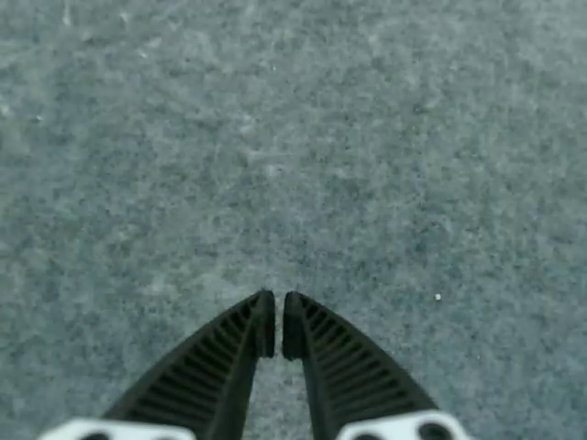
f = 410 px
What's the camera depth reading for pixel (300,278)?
0.135 metres.

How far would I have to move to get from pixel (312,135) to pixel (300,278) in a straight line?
0.049 metres.

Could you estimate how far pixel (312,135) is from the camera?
0.142 metres.

